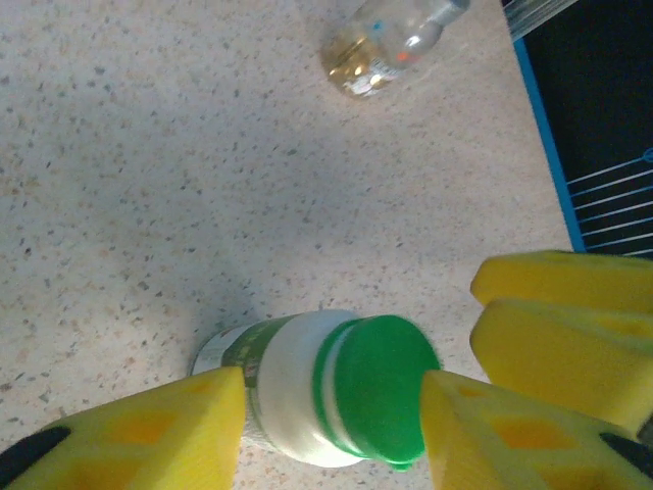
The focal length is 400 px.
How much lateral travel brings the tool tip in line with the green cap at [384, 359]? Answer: right 0.6 in
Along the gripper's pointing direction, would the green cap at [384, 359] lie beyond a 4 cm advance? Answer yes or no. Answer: no
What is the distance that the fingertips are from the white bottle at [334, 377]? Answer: approximately 0.5 in
